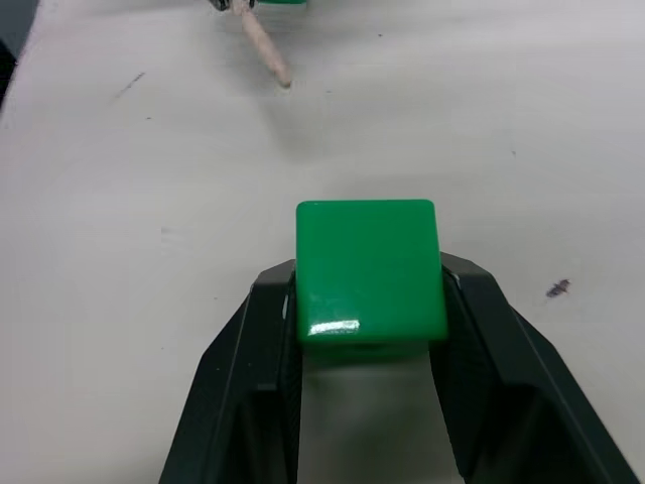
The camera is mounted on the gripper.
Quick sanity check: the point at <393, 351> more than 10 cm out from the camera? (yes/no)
No
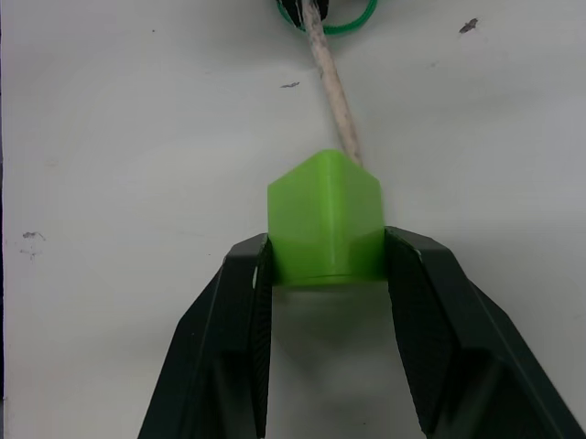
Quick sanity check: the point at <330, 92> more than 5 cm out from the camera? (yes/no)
Yes
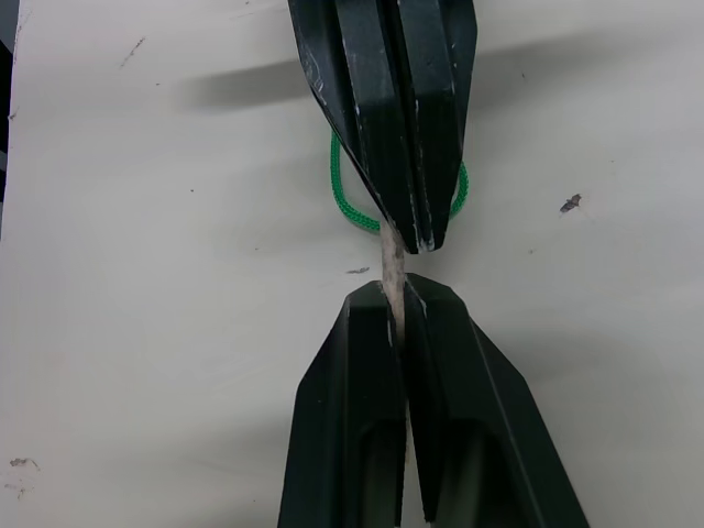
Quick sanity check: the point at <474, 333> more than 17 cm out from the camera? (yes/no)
No
